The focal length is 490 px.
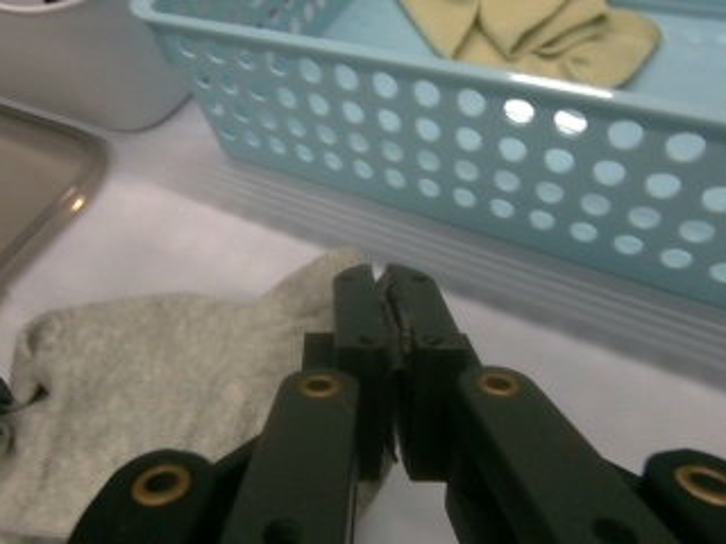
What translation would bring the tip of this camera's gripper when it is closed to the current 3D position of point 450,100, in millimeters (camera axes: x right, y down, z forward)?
(26, -62, 48)

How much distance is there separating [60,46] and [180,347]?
165 mm

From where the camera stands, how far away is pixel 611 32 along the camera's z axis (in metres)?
0.258

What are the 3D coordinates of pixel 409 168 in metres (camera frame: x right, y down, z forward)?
(0.018, -0.041, 0.197)

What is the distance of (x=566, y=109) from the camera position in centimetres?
14.5

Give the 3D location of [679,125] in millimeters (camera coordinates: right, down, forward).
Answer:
(83, -39, 135)

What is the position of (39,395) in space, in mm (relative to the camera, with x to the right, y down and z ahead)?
(-118, 45, 172)

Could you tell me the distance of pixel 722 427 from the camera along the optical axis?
0.162 meters

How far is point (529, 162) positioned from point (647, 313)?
0.073 m

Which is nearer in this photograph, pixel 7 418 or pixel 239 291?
pixel 7 418

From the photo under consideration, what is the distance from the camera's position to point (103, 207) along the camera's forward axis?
0.249 metres

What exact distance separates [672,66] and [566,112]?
0.519 ft

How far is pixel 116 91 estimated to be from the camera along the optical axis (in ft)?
0.835

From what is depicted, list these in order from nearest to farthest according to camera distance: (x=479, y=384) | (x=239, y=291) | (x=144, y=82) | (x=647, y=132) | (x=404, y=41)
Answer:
(x=479, y=384) → (x=647, y=132) → (x=239, y=291) → (x=144, y=82) → (x=404, y=41)

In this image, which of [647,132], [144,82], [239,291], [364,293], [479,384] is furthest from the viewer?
[144,82]

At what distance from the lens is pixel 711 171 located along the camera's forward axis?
5.57 inches

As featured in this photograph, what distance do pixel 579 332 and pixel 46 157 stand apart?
0.292 metres

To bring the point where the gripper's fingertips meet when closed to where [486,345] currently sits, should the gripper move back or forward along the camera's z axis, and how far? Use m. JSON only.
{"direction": "forward", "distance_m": 0.073}

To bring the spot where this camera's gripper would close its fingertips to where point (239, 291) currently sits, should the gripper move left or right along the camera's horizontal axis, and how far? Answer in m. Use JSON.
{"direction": "left", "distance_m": 0.055}

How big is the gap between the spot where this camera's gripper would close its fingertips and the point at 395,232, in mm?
110

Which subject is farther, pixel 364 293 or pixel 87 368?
pixel 87 368

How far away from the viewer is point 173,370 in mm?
180

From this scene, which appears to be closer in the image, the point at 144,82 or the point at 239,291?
the point at 239,291

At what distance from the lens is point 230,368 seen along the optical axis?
0.586ft

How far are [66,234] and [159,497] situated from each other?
0.233 m

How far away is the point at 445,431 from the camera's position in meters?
0.079

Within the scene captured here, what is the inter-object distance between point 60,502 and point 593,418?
18.0 centimetres
